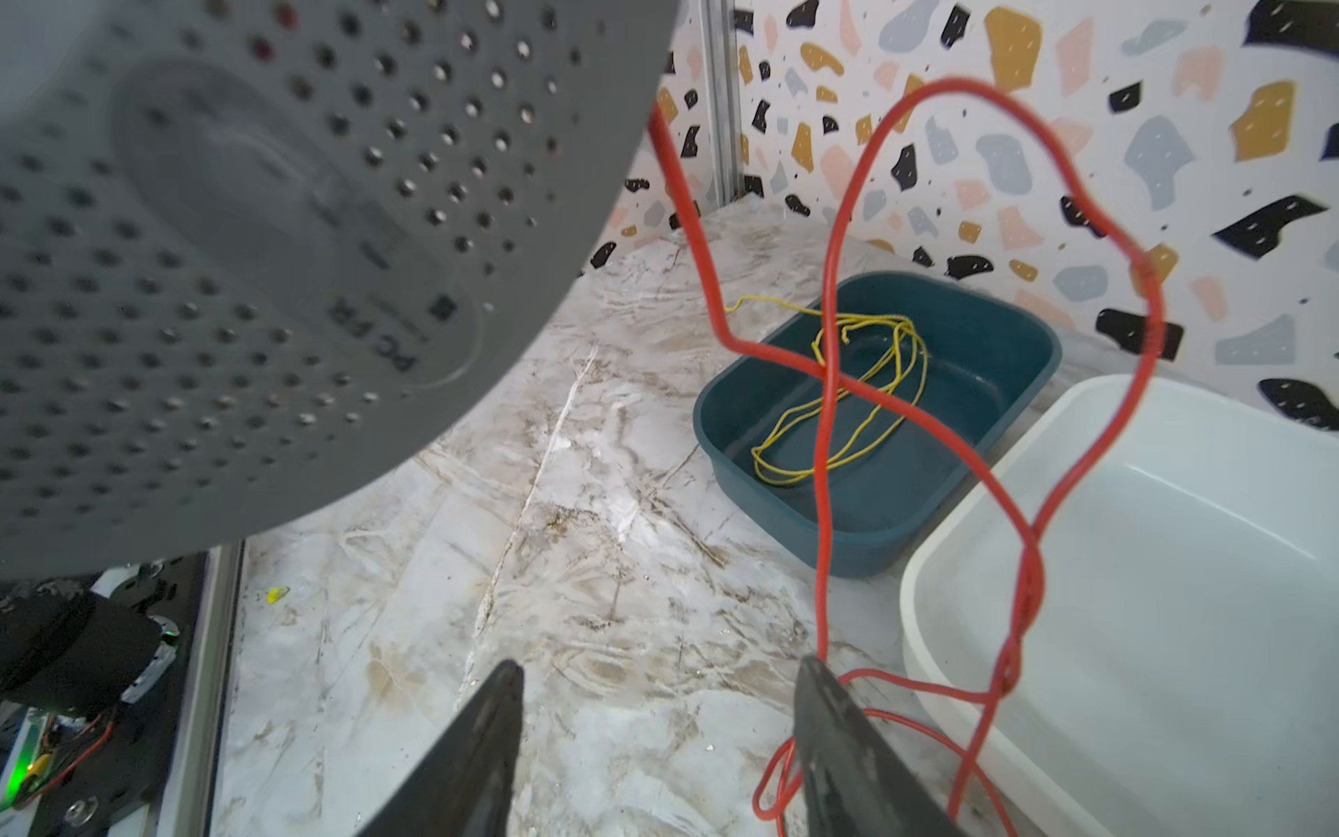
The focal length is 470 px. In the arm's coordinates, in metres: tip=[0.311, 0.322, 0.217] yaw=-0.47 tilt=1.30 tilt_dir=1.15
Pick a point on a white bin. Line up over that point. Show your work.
White bin: pixel (943, 566)
Going straight down, the gripper lands: below the image
Gap right in the image ≈ 0.134 m
Gap up in the image ≈ 0.101 m
Image right, in the arm's axes = (cos(yaw), sin(yaw)) = (cos(-0.47), sin(-0.47)) = (0.892, -0.453)
Image up, in the arm's axes = (-sin(yaw), cos(yaw)) = (0.453, 0.892)
Move = gap right × image right + gap up × image up = 0.134 × (0.892, -0.453) + 0.101 × (0.453, 0.892) = (0.165, 0.029) m
Goal = tip + move = (0.311, 0.322) + (0.165, 0.029) = (0.476, 0.351) m
Length of the move = √(0.165² + 0.029²) = 0.168 m
Already lined up (within 0.02 m)? 0.168 ≥ 0.02, so no
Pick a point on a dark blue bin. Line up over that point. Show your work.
Dark blue bin: pixel (1013, 340)
Going straight down, the gripper lands: below the image
Gap right in the image ≈ 0.245 m
Gap up in the image ≈ 0.252 m
Image right, in the arm's axes = (cos(yaw), sin(yaw)) = (cos(-0.47), sin(-0.47)) = (0.892, -0.453)
Image up, in the arm's axes = (-sin(yaw), cos(yaw)) = (0.453, 0.892)
Move = gap right × image right + gap up × image up = 0.245 × (0.892, -0.453) + 0.252 × (0.453, 0.892) = (0.333, 0.114) m
Goal = tip + move = (0.311, 0.322) + (0.333, 0.114) = (0.644, 0.436) m
Length of the move = √(0.333² + 0.114²) = 0.352 m
Already lined up (within 0.02 m)? 0.352 ≥ 0.02, so no
